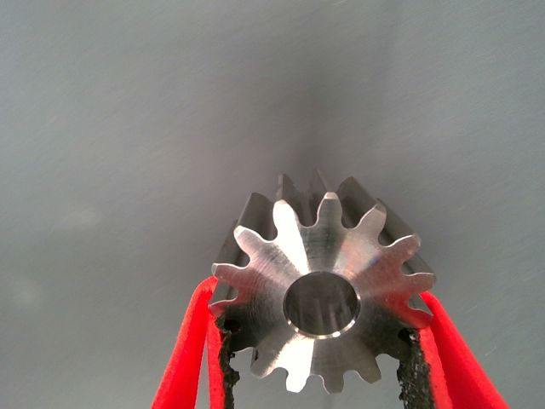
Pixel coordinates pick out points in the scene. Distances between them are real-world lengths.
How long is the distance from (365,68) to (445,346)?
0.10 metres

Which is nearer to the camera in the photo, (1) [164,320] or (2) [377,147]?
(2) [377,147]

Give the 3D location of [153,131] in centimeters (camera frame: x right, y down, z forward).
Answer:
(-5.4, -3.4, 14.5)

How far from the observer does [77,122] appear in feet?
0.48

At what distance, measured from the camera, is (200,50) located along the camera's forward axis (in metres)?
0.13

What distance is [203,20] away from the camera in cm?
12.7

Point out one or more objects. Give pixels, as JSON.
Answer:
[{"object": "larger gear", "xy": [324, 294]}]

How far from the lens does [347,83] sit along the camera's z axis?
133 mm

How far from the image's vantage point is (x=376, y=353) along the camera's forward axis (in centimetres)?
7.6

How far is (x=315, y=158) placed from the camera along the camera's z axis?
14.5 cm

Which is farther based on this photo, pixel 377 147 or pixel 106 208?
pixel 106 208

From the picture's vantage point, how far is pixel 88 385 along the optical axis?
0.701ft

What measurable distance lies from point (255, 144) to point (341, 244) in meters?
0.09

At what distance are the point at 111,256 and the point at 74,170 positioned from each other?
4.7 centimetres

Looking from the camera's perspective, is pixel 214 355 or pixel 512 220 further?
pixel 512 220

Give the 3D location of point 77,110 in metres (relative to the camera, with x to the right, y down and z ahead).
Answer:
(-0.088, -0.043, 0.143)

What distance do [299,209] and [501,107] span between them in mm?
111

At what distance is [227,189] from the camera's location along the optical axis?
0.502ft
